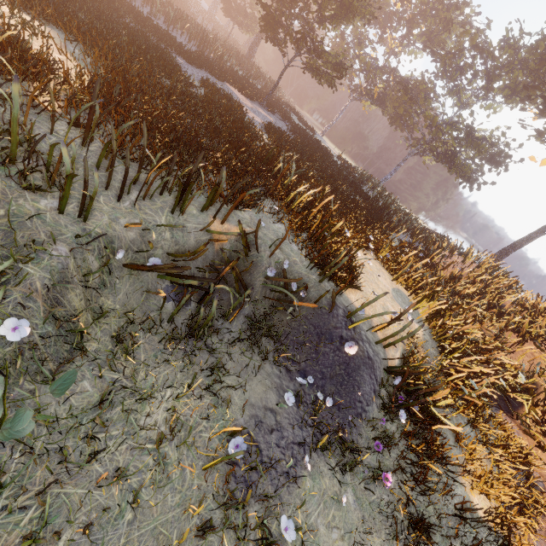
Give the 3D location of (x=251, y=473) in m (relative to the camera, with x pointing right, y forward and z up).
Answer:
(-0.31, 3.87, -2.85)

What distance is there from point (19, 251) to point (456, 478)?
8.87 m

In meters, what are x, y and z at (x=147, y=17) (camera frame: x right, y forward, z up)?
(-6.99, 15.16, 14.19)

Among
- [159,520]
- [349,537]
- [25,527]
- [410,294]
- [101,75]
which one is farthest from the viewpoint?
[410,294]

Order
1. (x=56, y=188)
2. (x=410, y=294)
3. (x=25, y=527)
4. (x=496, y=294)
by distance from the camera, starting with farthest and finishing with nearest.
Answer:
(x=496, y=294), (x=410, y=294), (x=56, y=188), (x=25, y=527)

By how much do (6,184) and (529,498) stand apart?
40.9 feet

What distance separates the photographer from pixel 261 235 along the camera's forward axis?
255 inches

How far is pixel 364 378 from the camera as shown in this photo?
5.74 meters

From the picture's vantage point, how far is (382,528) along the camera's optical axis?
4523 millimetres

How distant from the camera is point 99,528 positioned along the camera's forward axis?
8.87ft

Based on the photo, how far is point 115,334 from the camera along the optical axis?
383 cm

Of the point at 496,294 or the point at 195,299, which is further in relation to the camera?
the point at 496,294

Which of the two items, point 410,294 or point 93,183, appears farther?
point 410,294

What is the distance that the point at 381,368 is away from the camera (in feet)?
20.5

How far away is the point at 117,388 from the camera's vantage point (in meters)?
3.60

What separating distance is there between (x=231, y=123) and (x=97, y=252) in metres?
8.74

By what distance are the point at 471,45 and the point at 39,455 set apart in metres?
38.2

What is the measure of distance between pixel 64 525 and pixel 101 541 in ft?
1.26

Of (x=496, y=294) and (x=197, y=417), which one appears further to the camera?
(x=496, y=294)

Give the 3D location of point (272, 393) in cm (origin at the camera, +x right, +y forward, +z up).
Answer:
(-1, 501, -222)

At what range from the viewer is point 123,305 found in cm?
441

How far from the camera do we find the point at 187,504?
323 centimetres

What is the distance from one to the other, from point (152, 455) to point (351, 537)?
329 centimetres
